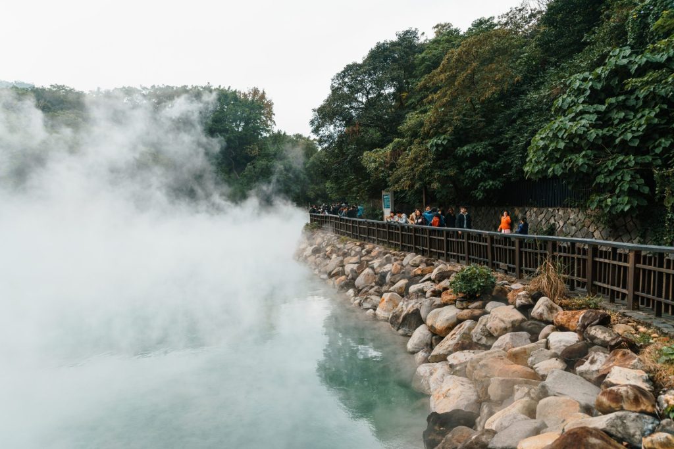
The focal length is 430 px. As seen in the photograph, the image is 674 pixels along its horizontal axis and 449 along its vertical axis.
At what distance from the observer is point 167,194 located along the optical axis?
32500mm

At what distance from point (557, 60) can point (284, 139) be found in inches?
1081

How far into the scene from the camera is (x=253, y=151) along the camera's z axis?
3691cm

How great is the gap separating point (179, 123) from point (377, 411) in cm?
3504

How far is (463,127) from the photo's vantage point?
48.0 feet

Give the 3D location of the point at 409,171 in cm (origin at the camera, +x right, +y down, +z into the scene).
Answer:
(249, -182, 1484)

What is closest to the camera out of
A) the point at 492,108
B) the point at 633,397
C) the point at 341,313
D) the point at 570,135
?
the point at 633,397

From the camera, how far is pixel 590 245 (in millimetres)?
6320

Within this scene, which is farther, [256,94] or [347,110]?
[256,94]

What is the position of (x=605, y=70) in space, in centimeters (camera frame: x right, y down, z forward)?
(564, -323, 911)

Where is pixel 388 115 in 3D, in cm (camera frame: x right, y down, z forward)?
(232, -496, 1972)

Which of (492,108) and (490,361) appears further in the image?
(492,108)

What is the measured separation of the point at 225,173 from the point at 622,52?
3206 cm

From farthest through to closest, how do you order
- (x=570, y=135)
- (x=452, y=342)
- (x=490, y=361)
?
(x=570, y=135) > (x=452, y=342) > (x=490, y=361)

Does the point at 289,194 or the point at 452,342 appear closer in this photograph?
the point at 452,342

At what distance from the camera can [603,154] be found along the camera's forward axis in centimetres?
912

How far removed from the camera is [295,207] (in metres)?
36.6

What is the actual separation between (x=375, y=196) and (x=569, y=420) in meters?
19.9

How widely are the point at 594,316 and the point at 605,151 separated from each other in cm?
529

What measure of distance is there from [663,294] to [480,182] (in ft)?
32.2

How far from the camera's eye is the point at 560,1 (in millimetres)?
13789

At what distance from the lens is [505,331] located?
6387mm

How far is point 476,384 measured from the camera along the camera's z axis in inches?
222
